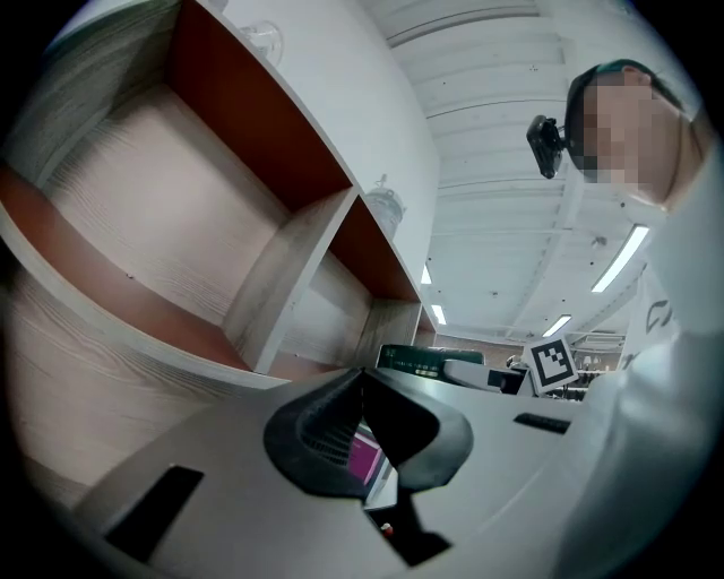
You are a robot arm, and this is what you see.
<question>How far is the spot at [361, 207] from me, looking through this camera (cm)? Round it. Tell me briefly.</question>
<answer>From where the picture was taken, the spot at [361, 207] is about 20cm away.</answer>
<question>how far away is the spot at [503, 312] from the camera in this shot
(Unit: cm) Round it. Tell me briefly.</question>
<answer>The camera is separated from the spot at [503, 312] by 337cm.</answer>
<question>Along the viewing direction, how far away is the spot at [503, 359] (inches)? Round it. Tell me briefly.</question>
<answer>The spot at [503, 359] lies at roughly 159in from the camera.</answer>
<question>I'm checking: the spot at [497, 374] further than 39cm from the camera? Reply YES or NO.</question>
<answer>NO.</answer>
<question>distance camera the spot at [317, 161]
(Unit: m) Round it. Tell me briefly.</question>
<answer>Along the camera's viewing axis, the spot at [317, 161] is 0.16m out.</answer>
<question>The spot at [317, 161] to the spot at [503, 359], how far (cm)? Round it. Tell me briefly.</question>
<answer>Measured point to point, the spot at [317, 161] and the spot at [503, 359] are 625cm apart.</answer>
